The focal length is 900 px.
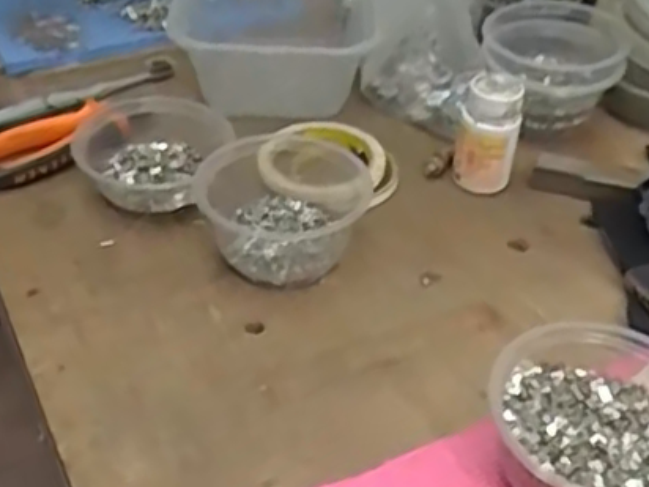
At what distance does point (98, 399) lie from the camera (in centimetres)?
52.3

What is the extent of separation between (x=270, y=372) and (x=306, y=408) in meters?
0.04

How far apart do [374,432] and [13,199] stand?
33.6 centimetres

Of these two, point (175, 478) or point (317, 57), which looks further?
point (317, 57)

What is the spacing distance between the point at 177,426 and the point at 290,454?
0.07 metres

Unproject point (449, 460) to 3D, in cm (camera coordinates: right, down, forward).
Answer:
(6.9, 11.9, 48.9)

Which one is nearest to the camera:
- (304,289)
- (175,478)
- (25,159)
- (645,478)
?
(645,478)

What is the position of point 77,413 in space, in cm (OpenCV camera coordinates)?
(-14.2, 9.8, 51.5)

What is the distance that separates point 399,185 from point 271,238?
13.7 cm

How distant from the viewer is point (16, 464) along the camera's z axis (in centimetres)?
143.7

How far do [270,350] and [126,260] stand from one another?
129mm

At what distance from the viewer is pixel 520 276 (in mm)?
617

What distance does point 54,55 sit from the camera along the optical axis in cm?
79.9

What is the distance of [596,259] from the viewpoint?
641 mm

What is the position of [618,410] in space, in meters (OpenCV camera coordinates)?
(0.150, 0.085, 0.457)

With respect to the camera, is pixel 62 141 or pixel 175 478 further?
pixel 62 141

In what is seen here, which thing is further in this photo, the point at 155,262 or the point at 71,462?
the point at 155,262

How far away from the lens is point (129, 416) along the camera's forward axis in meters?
0.52

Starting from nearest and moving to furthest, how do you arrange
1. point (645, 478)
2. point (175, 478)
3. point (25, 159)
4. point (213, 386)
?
point (645, 478)
point (175, 478)
point (213, 386)
point (25, 159)

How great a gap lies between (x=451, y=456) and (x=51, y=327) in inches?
10.15

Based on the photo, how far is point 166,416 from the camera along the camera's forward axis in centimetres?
51.4

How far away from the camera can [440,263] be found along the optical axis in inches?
24.75

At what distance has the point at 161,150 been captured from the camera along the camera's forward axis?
68.4 centimetres
